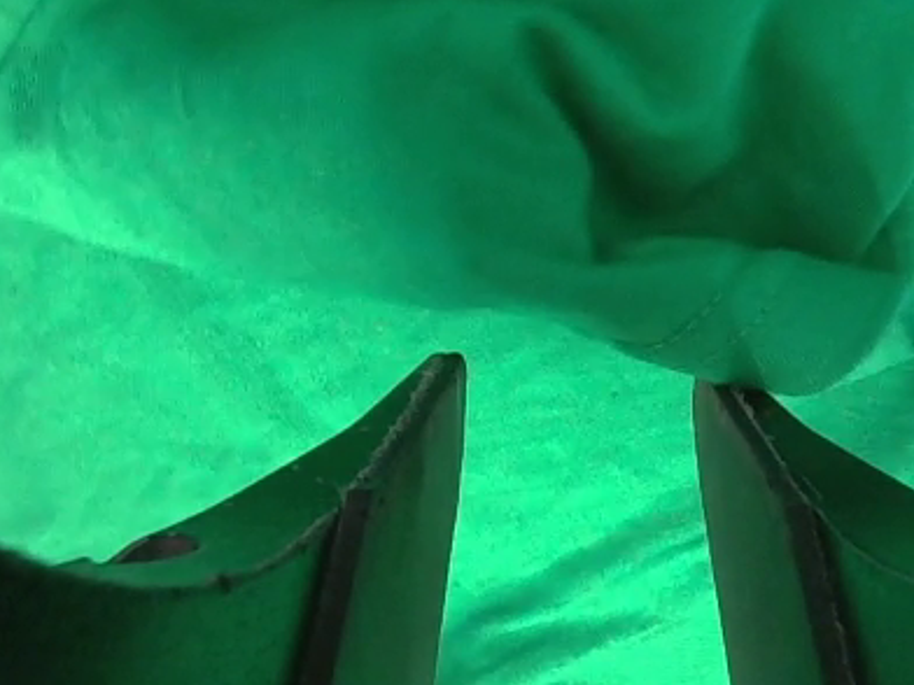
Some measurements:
Right or left: which way to slide the gripper toward the green cloth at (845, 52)? right
With 2 in more along my pointing direction, would I still be short of the green cloth? Write 1 for yes and 0 for no. 0
